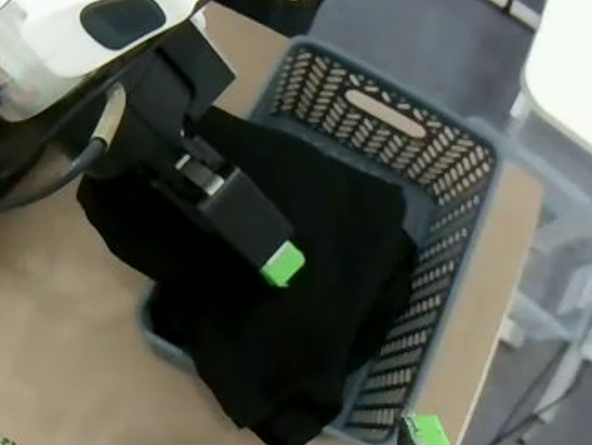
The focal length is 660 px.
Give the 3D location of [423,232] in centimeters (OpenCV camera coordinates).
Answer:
(13.2, 0.9, 68.0)

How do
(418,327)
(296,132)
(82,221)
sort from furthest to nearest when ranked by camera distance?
1. (296,132)
2. (82,221)
3. (418,327)

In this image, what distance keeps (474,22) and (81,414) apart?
1.820m

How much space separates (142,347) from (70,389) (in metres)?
0.077

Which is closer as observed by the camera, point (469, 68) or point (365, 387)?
point (365, 387)

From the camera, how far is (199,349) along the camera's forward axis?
47.0 cm

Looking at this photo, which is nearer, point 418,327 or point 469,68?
point 418,327

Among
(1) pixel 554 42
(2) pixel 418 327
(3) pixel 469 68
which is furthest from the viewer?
(3) pixel 469 68

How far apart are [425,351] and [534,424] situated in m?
1.262

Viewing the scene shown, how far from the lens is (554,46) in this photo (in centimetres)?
84.3

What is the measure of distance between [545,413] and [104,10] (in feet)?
5.441

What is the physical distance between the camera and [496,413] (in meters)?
1.616

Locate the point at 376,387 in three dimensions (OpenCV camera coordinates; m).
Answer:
(0.073, 0.146, 0.578)

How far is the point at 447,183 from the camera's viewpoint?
665mm

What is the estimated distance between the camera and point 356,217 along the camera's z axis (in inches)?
20.46

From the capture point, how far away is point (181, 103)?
0.301 meters

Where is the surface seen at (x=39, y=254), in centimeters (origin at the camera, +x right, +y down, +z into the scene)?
(-23.8, 2.8, 58.4)

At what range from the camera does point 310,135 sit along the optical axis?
68.9cm

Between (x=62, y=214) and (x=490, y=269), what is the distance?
443mm

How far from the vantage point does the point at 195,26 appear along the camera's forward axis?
289mm

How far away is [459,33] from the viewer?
6.430 ft

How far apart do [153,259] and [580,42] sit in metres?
0.701

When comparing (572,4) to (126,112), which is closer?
(126,112)
